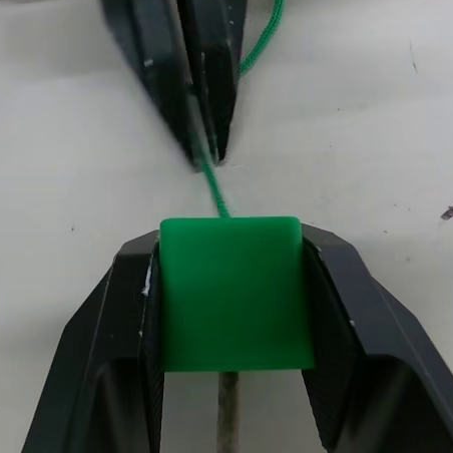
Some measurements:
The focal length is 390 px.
### Do you know how wide the lime-green block at (x=236, y=310) is?
[A] 0.057 meters [B] 0.028 meters
[B]

